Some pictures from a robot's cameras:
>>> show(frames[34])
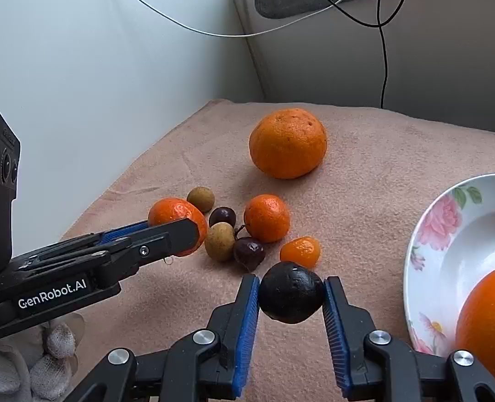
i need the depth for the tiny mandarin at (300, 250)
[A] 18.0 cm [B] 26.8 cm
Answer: A
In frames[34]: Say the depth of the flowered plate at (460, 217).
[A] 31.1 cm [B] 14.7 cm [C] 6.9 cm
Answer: B
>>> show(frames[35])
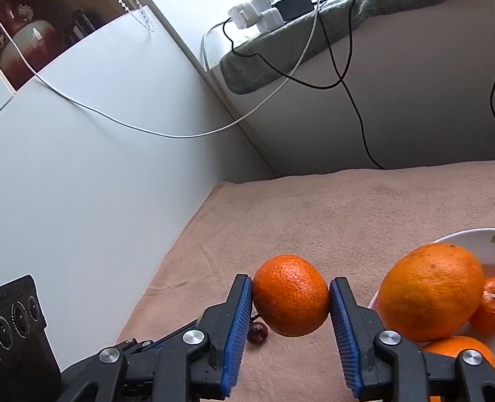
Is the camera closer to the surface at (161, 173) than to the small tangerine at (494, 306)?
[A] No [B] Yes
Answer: A
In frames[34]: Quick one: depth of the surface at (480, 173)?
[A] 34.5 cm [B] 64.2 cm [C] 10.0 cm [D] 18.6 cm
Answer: D
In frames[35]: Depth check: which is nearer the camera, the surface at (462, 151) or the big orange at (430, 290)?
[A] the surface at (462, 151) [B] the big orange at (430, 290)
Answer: B
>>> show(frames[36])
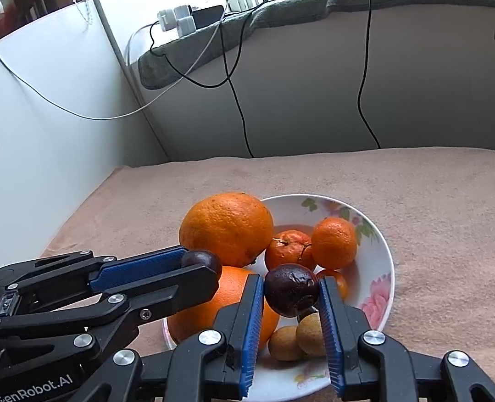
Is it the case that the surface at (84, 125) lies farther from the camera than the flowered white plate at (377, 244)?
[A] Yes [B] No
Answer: A
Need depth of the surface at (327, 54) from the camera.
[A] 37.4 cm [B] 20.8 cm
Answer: A
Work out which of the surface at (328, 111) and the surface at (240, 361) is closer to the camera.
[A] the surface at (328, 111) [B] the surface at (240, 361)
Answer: B
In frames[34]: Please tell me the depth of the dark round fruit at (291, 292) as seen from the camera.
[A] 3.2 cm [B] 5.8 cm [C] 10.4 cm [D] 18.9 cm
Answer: C
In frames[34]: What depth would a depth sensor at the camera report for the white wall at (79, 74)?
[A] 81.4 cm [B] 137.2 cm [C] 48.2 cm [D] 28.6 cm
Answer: D
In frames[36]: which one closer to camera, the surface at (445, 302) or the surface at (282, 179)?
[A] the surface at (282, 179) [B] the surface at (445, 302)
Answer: B
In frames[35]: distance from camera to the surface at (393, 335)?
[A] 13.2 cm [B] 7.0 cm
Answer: B
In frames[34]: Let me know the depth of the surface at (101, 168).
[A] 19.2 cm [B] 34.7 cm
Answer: B
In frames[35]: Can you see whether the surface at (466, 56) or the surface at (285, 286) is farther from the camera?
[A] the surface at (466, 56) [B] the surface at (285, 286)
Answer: A
